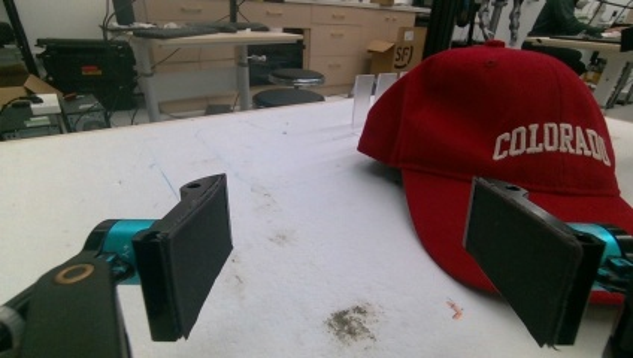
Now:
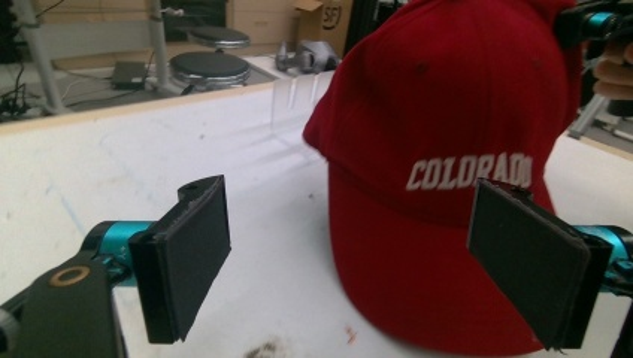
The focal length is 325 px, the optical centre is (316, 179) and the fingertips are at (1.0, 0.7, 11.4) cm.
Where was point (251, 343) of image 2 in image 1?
[339, 304]
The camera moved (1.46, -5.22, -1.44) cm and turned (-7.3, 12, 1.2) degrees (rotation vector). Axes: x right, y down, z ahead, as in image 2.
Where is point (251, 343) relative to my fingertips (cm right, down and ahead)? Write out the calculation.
Match in image 1: (339, 304)
Lens distortion: small
Corrected for the turn = (339, 304) rotated by (7.3, -12, -1.2) degrees = (273, 259)
Shift in y = 259 − 343 = -84 px
Pixels from centre = 259 − 179 = 80 px
Depth = (focal length × move down − pixels from centre × move ahead) / shift = (325 × (-5.22) − 80 × (-1.44)) / (-84) = (-1696.5 − (-115.2)) / (-84) = -1581.3 / (-84) = 18.8 cm
Right of the camera = (x − centre x) × depth / focal length = (251 − 316) × 18.8 / 325 = -3.8 cm
Down from the camera = (y − centre y) × depth / focal length = (343 − 179) × 18.8 / 325 = 9.5 cm
From the fingertips = (right, down, depth) − fingertips = (-3.8, 9.5, 18.8) − (1.0, 0.7, 11.4) = (-4.8, 8.8, 7.4) cm
Between the fingers? no
